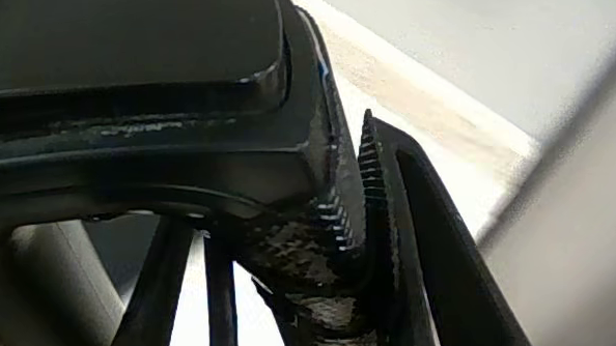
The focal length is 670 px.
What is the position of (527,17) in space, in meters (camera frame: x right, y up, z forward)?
(0.162, 0.117, 0.514)

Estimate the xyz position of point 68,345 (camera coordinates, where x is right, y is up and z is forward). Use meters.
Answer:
(-0.046, -0.033, 0.125)

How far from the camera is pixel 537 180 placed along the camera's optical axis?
1.826 feet

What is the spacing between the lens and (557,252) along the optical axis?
606 millimetres

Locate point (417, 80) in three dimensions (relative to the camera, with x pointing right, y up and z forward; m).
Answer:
(0.092, 0.080, 0.581)

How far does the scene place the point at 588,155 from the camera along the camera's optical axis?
54.4 cm

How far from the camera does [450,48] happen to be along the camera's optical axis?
565mm

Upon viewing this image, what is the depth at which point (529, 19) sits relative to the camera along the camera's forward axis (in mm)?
514

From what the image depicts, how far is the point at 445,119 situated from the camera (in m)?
0.576

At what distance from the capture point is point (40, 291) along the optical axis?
0.363 ft

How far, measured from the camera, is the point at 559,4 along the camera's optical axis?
0.495 meters

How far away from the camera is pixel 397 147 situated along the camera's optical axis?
12.3 centimetres
